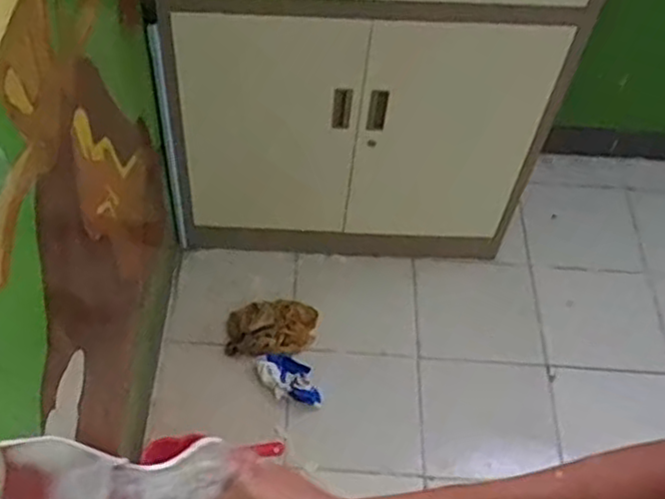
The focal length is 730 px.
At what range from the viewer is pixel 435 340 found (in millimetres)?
1805

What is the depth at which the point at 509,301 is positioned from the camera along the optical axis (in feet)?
6.535

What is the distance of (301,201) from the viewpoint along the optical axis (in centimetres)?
183.1

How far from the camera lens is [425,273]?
2002mm

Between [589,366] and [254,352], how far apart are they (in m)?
0.799

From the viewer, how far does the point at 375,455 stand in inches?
62.79

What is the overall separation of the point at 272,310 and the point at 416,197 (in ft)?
1.462

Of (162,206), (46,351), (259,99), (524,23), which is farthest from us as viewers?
(162,206)

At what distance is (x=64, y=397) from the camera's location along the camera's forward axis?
100.4cm

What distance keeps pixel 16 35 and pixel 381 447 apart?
3.776 ft

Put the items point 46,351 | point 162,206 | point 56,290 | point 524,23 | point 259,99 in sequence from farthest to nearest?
point 162,206, point 259,99, point 524,23, point 56,290, point 46,351

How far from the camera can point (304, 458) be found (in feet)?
5.173

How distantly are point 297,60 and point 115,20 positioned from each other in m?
0.407

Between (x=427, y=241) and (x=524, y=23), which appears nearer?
(x=524, y=23)

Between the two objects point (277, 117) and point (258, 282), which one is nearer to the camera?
point (277, 117)

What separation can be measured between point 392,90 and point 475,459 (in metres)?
0.813

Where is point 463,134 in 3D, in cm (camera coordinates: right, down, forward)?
(29.0, -25.4, 173.3)

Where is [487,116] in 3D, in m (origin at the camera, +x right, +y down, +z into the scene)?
(0.338, -0.289, 1.710)

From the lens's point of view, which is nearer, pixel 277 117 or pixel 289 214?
pixel 277 117

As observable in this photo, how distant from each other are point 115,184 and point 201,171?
53.3 centimetres

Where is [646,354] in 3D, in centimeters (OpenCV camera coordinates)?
(74.8, 25.7, 181.4)

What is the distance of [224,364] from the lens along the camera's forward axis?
1705mm

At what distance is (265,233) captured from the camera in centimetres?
190.6
